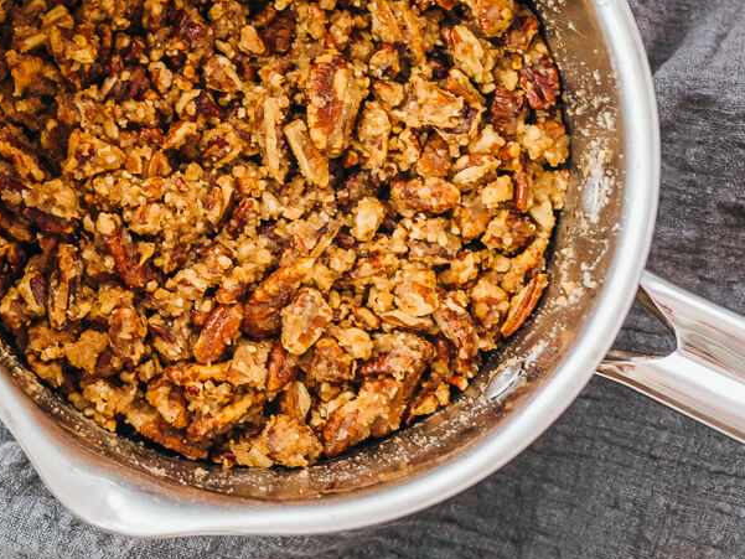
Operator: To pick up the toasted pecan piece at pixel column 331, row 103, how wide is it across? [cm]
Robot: 1.3
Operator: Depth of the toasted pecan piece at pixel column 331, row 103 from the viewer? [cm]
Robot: 33.0
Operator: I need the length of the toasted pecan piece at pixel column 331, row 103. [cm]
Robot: 2.6
